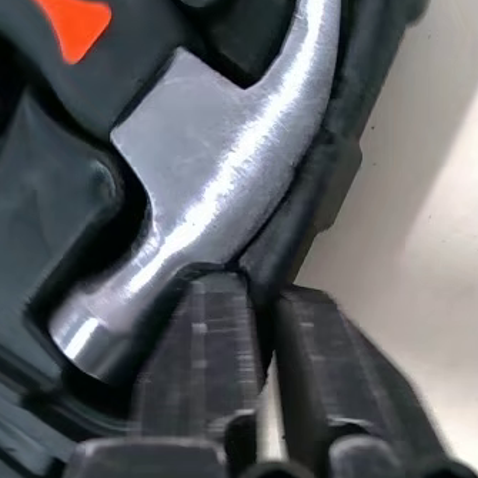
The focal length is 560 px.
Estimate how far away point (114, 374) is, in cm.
11.5
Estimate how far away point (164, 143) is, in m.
0.109
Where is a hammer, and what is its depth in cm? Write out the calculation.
Position in the image: (214, 149)
Edges: (143, 100), (275, 206)
Size in pixels = sqrt((275 - 143)^2 + (206 - 100)^2) = 169 px
Actual size ≈ 3.3 cm
Depth = focal length * actual size / size in pixels = 560 * 3.3 / 169 = 10.9 cm
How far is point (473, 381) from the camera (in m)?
0.113
